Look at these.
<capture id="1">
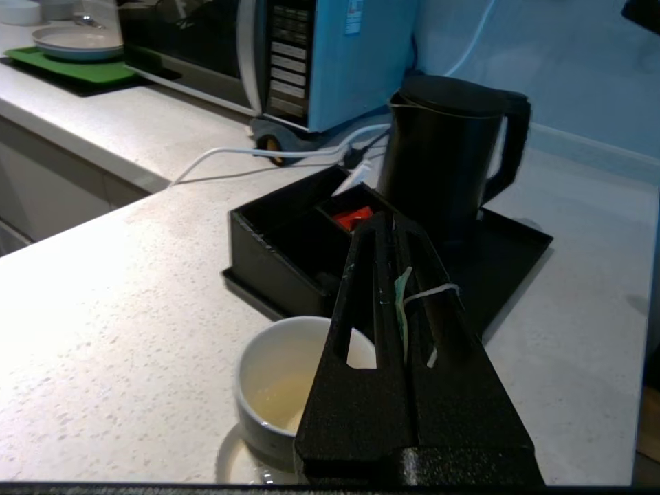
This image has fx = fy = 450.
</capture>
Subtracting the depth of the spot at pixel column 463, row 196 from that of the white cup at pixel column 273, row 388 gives -7.2 in.
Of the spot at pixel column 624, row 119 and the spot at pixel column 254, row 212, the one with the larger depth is the spot at pixel column 624, row 119.
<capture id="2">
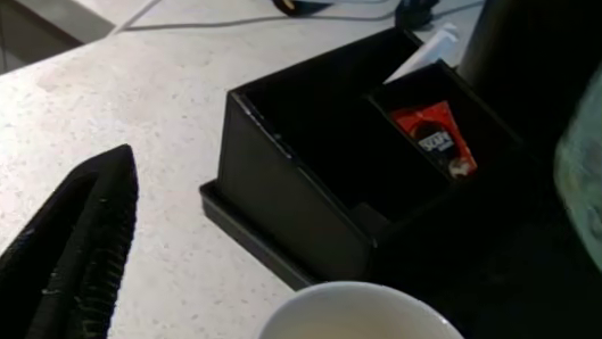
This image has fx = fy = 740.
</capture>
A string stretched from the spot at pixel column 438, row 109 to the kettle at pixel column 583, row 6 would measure 4.4 in.
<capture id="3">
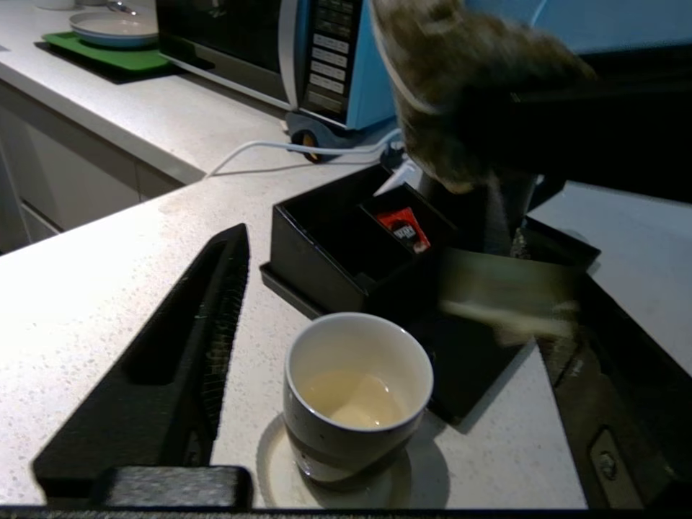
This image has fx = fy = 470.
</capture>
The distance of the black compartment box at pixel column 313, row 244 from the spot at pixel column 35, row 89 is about 30.8 in.
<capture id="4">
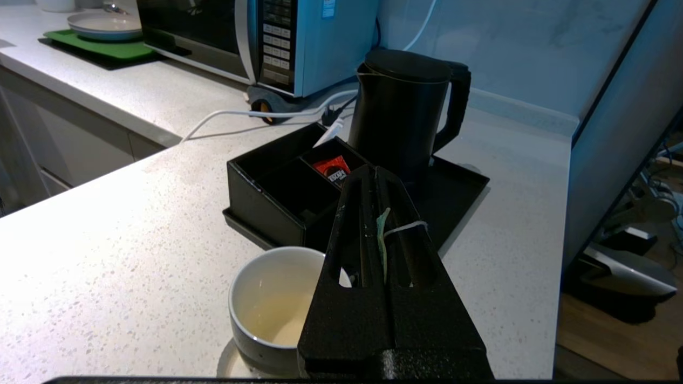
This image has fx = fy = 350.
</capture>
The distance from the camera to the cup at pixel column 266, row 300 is 11.6 in.
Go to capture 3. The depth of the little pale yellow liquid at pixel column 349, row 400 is 13.8 in.
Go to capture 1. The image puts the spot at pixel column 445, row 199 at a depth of 19.3 in.
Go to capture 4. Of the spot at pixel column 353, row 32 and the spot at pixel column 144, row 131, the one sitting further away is the spot at pixel column 353, row 32.
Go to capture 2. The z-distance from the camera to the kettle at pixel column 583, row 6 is 17.6 in.
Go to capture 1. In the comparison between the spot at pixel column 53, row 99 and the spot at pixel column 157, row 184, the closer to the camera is the spot at pixel column 157, row 184.
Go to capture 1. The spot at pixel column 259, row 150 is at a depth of 26.7 in.
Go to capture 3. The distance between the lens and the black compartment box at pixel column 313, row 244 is 16.2 in.
